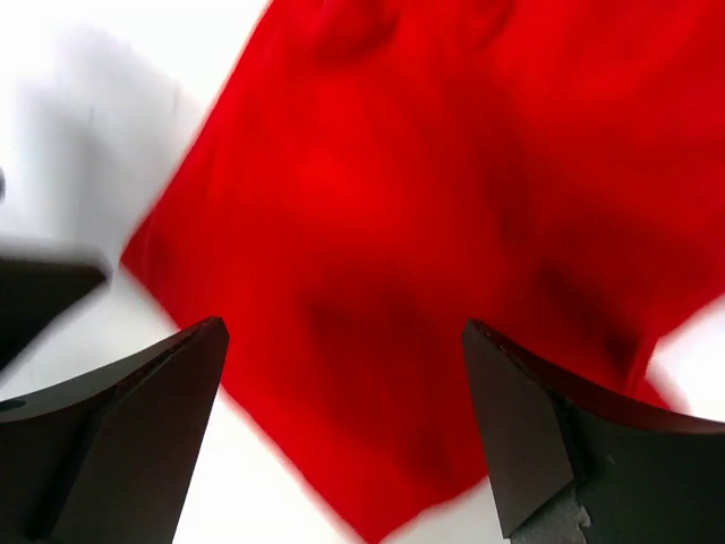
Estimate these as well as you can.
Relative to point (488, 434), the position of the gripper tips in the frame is higher.
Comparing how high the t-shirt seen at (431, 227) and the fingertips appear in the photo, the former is higher.
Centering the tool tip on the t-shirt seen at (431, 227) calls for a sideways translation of 0.035 m to the right.
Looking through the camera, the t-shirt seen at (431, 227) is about 0.187 m away.
